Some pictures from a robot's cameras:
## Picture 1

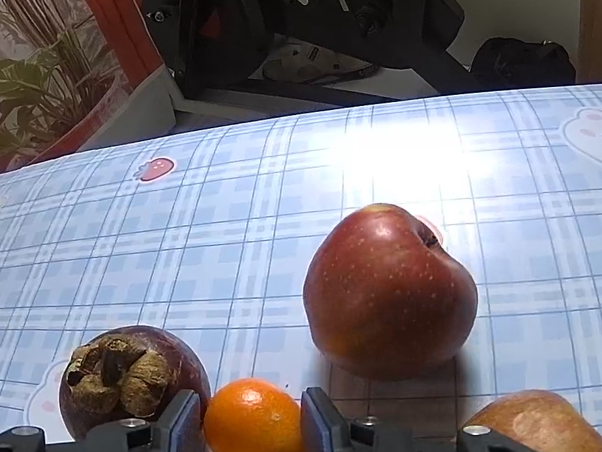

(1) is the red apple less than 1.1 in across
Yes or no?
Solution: no
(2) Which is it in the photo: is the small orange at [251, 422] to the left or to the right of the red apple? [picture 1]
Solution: left
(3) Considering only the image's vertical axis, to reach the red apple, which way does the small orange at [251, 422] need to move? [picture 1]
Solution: up
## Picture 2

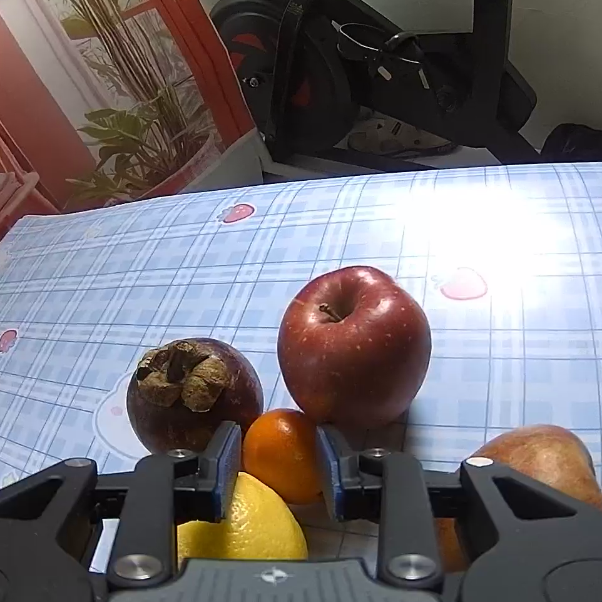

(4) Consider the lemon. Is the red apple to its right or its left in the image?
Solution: right
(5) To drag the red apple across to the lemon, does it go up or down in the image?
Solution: down
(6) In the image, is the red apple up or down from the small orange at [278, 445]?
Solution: up
